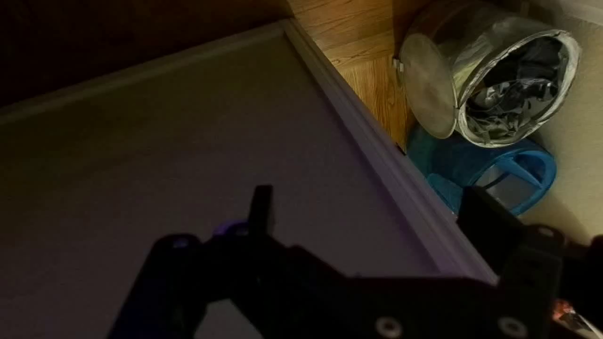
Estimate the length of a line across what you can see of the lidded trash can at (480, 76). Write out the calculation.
Real size ~ 65.7 cm
Edges: (400, 47), (560, 106)
Size in pixels = sqrt((560 - 400)**2 + (106 - 47)**2) = 171 px
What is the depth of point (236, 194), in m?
0.645
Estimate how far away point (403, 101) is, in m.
1.769
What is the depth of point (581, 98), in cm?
134.5
